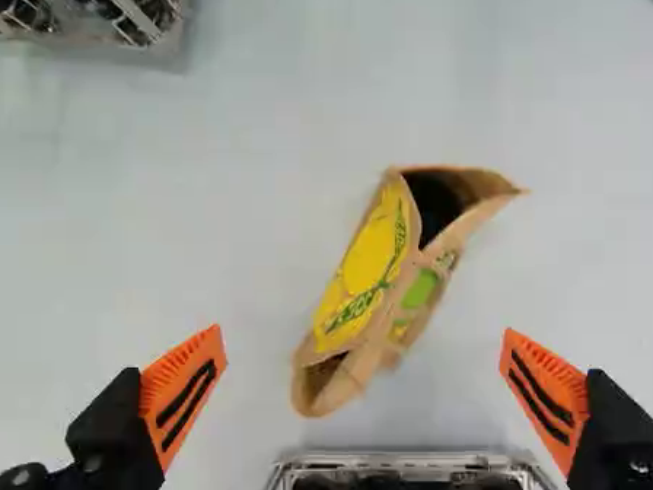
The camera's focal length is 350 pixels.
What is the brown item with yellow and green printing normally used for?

It is normally used for holding or carrying goods.

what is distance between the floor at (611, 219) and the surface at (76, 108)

Measured point to point, the floor at (611, 219) and the surface at (76, 108) are 50.3 in apart.

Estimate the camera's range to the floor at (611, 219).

In this image, the depth of the floor at (611, 219) is roughly 27.6 in.

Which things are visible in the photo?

An open paper bag, orange-and-black gripper fingers, clear or silvery items with dark contents, and a pale surface.

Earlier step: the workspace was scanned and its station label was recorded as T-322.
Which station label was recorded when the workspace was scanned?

Station label T-322.

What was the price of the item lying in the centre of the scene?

The price of that item cannot be determined from the photo.

